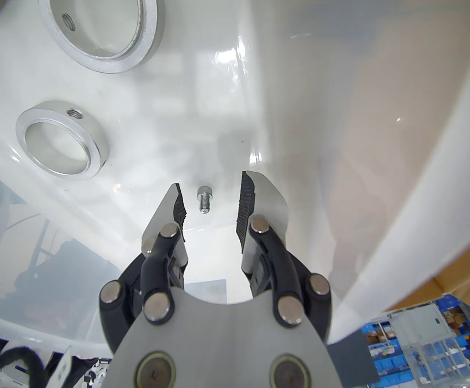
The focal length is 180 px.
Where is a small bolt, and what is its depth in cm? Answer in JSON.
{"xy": [204, 191], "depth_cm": 14.5}
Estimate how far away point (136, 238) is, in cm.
19.7
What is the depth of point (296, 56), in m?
0.086
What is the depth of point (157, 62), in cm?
8.9
